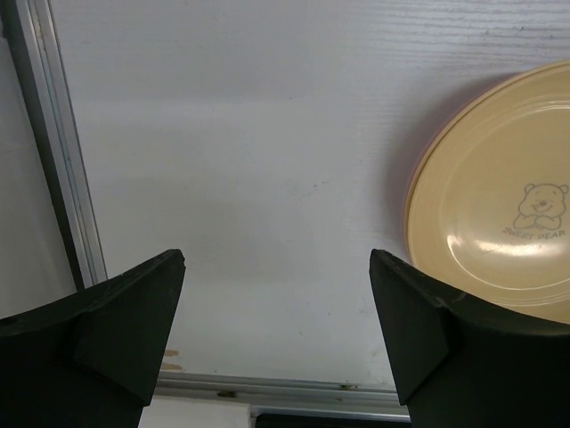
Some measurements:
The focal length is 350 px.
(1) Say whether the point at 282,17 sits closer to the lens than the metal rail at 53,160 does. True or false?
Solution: true
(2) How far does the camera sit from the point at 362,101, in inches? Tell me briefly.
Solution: 10.2in, roughly.
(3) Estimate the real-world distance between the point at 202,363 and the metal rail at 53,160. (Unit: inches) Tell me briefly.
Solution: Looks like 9.9in.
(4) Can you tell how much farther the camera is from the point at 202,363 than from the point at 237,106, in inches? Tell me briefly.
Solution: That's about 3.7in.
